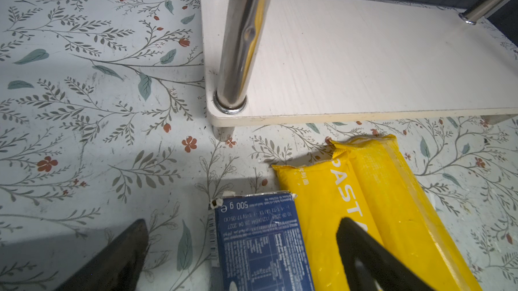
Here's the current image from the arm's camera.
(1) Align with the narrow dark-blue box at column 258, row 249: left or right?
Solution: For the narrow dark-blue box at column 258, row 249, it's right.
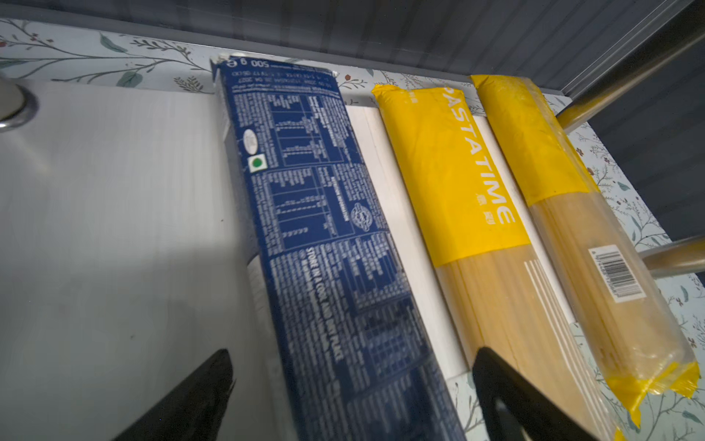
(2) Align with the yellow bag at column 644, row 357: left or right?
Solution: For the yellow bag at column 644, row 357, it's right.
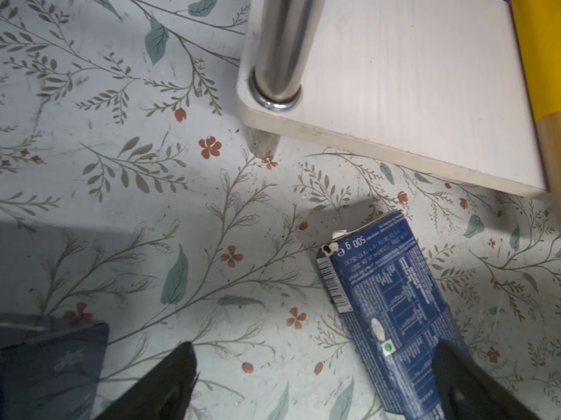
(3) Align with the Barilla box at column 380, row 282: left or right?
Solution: For the Barilla box at column 380, row 282, it's right.
